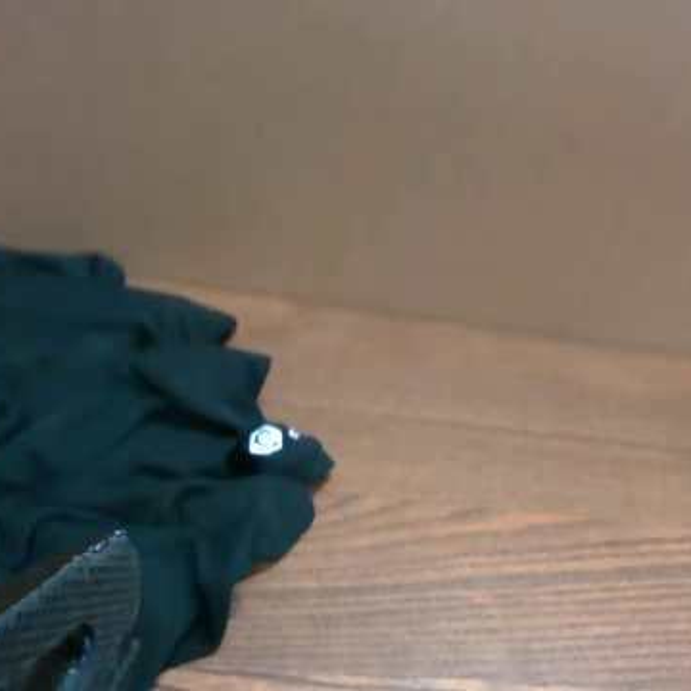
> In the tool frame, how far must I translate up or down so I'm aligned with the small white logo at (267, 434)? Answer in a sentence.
The gripper's vertical error to the small white logo at (267, 434), expressed in its own frame, is 13.2 cm down.
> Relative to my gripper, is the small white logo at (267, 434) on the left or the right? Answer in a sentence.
Relative to the end effector, the small white logo at (267, 434) falls on the left.
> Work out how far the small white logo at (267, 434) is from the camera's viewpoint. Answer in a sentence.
The distance from the camera to the small white logo at (267, 434) is 36.1 cm.
